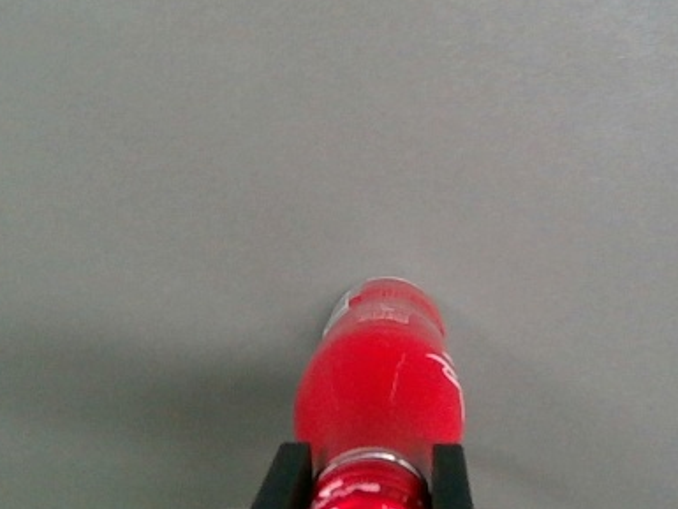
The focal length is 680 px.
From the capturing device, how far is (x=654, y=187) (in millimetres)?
291

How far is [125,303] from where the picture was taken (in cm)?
31.7

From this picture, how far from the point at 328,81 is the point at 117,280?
0.427 ft

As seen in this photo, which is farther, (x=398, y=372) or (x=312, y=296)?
(x=312, y=296)

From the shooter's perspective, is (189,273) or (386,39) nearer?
(386,39)

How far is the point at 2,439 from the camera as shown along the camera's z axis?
330 mm

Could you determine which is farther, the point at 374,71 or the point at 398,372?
the point at 374,71

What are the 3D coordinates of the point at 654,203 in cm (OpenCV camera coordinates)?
(14.2, -2.3, 29.2)

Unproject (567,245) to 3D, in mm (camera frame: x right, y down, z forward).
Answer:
(103, -4, 298)

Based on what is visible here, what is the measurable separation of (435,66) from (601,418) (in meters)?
0.179

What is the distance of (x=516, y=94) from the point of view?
0.291 meters

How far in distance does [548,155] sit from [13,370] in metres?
0.262

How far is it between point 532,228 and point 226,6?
0.165 meters

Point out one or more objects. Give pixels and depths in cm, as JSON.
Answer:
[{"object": "coke bottle", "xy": [368, 391], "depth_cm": 17.0}]

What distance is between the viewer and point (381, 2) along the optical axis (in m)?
0.289

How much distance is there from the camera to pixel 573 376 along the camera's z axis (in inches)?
12.05

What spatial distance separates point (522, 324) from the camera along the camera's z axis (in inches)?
11.99

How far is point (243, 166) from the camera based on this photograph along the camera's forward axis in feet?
0.998
